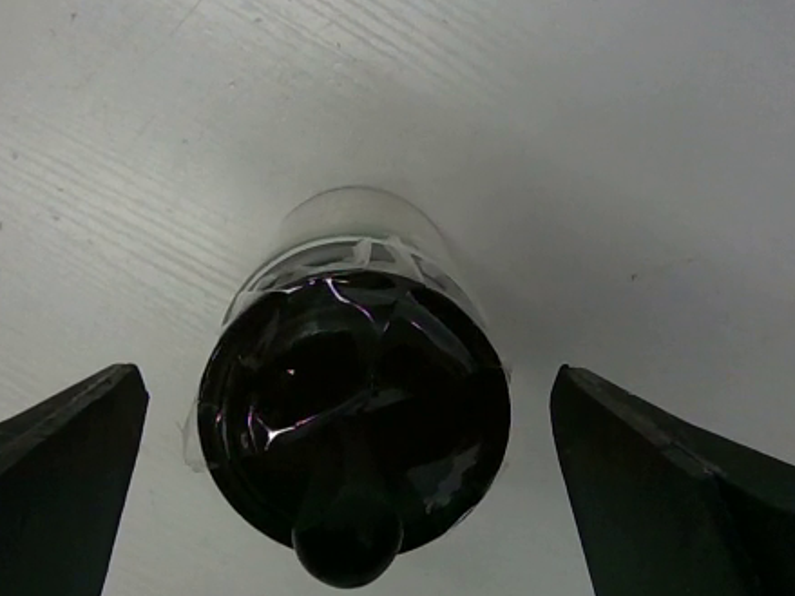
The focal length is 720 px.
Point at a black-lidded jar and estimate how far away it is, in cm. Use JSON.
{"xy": [355, 399], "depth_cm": 12.8}
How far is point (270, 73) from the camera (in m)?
0.225
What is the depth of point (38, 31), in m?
0.223
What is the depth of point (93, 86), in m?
0.227
